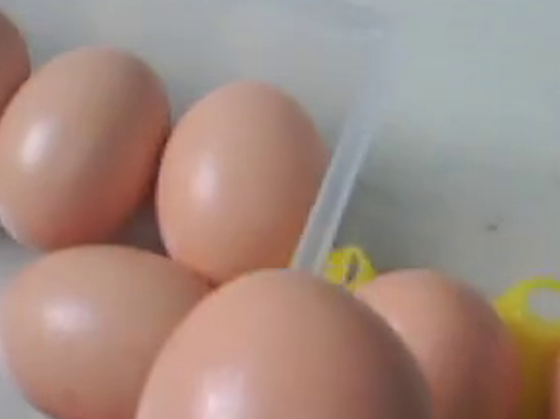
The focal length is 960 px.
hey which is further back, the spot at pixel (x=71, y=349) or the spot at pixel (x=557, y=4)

the spot at pixel (x=557, y=4)

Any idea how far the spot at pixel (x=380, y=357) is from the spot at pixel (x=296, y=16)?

approx. 6.3 in

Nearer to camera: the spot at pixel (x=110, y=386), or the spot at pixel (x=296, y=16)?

the spot at pixel (x=110, y=386)

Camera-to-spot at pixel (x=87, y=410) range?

approx. 8.2 in

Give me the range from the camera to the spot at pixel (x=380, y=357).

approx. 4.5 in

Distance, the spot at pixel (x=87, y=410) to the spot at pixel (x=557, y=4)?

approx. 7.9 in

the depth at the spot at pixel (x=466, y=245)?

approx. 10.6 in

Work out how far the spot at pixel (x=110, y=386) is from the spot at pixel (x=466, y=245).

approx. 4.4 in

